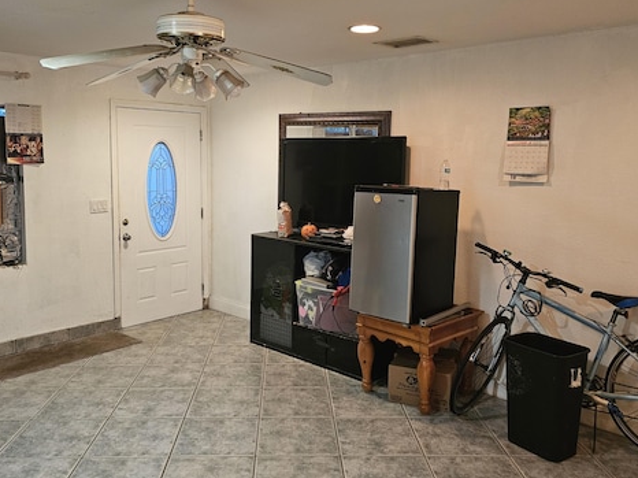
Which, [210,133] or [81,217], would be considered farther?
[210,133]

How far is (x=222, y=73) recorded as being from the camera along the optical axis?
2.68m

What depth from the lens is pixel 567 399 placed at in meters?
3.00

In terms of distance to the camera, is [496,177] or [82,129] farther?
[82,129]

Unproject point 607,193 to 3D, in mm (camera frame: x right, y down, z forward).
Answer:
(1674, -265, 3321)

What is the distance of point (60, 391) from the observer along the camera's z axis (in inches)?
148

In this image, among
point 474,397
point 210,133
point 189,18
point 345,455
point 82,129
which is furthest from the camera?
point 210,133

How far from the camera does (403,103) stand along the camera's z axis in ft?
13.8

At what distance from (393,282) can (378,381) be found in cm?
91

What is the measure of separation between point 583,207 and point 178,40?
2.51 m

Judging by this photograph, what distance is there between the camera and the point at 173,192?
5.44 metres

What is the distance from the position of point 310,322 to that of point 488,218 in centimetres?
154

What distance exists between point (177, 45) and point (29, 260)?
2899 millimetres

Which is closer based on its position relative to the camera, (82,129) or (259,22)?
(259,22)

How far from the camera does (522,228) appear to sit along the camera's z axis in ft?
12.1

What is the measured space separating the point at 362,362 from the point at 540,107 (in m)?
2.02

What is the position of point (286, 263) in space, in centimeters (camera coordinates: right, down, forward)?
(-26, 20, 452)

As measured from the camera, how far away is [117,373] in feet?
13.5

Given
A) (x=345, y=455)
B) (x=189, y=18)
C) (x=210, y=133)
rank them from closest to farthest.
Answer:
1. (x=189, y=18)
2. (x=345, y=455)
3. (x=210, y=133)

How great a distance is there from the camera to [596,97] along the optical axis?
332 cm

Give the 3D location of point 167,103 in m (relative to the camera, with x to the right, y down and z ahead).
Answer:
(-1.44, -1.29, 5.27)

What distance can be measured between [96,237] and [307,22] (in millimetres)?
2869

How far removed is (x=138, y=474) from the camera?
2.81m
